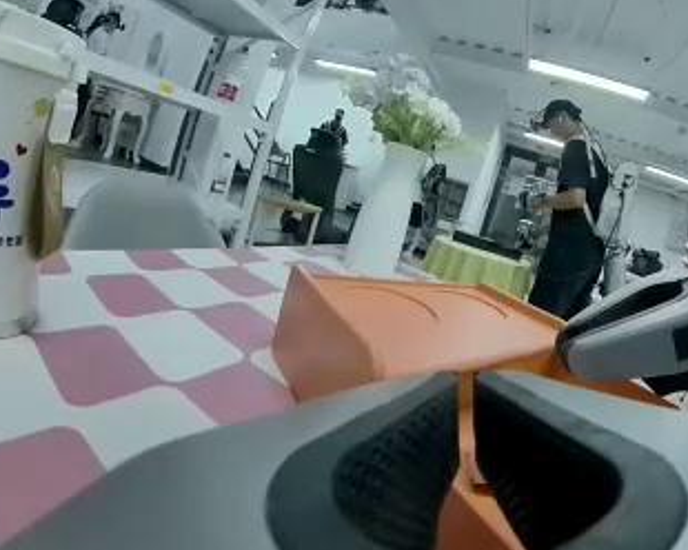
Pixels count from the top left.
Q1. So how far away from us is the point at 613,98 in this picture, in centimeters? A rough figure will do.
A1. 271 centimeters

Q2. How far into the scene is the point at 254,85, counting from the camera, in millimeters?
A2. 1791 millimeters

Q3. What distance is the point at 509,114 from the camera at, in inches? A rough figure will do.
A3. 149 inches

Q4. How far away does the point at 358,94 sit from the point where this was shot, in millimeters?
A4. 526 millimeters

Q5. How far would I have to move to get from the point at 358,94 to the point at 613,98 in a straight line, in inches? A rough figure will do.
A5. 164 inches

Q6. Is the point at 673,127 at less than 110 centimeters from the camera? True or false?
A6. false

